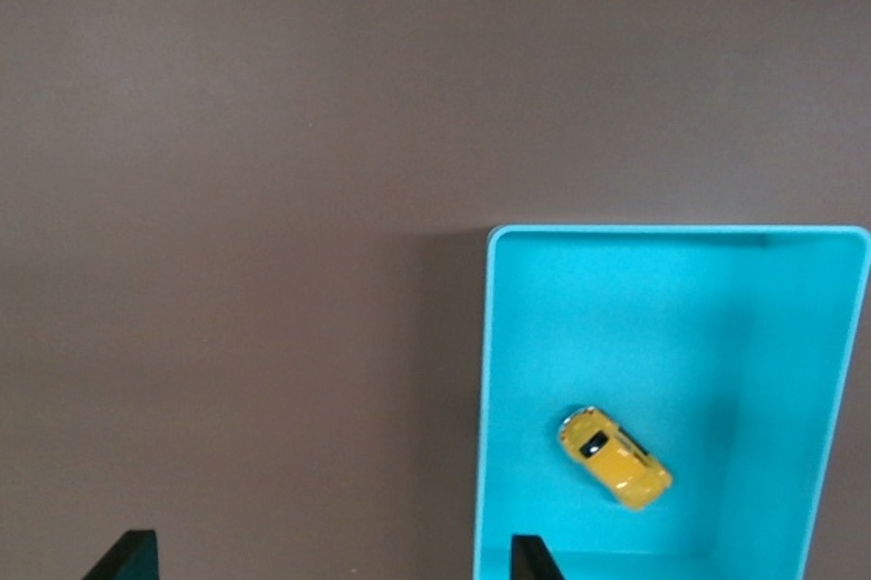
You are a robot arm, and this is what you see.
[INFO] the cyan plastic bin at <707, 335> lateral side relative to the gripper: right
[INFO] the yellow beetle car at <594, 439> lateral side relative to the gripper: right
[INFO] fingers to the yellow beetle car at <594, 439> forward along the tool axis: 32.0 centimeters
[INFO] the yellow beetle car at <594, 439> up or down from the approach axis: down
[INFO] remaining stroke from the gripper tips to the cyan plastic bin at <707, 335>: 33.2 centimeters
